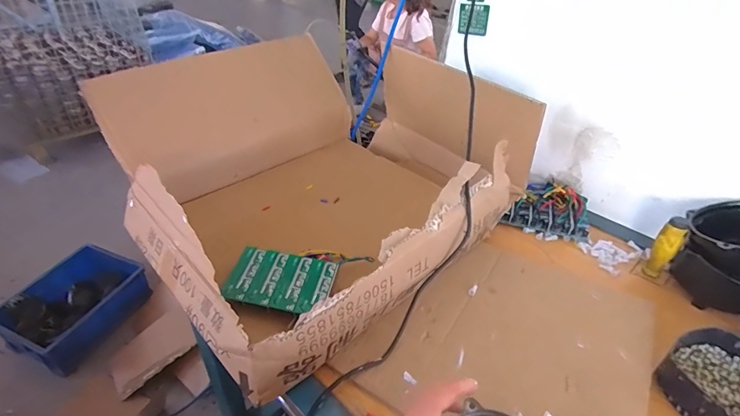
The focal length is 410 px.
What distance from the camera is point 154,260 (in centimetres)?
52.7

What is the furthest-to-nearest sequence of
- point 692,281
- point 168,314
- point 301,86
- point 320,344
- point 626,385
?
1. point 168,314
2. point 301,86
3. point 692,281
4. point 626,385
5. point 320,344

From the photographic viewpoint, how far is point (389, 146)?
91.0 cm

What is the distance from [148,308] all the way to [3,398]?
470 mm

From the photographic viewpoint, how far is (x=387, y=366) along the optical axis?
506 millimetres

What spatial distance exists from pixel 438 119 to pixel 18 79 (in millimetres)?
2308

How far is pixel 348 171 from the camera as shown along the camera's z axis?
76.1 centimetres

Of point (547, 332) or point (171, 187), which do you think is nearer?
point (547, 332)

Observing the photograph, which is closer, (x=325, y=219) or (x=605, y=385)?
(x=605, y=385)

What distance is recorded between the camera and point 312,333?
42.6 cm

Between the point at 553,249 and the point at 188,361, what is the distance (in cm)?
110.4

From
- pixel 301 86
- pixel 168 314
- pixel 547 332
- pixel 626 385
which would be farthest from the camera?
pixel 168 314

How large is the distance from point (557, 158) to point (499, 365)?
1.497 feet

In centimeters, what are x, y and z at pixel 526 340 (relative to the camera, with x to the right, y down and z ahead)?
(20.6, 17.6, 55.4)

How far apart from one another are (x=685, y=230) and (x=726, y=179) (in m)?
0.16

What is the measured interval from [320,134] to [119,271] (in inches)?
41.09

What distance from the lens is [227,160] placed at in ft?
2.32

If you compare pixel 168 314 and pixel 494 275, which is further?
pixel 168 314

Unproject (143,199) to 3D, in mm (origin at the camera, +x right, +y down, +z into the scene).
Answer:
(-322, -13, 552)

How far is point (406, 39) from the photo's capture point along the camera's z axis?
8.841ft

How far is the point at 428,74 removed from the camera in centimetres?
81.9

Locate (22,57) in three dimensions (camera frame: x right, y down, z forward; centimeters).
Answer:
(-194.0, -84.2, 212.8)

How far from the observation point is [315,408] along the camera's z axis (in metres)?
0.45
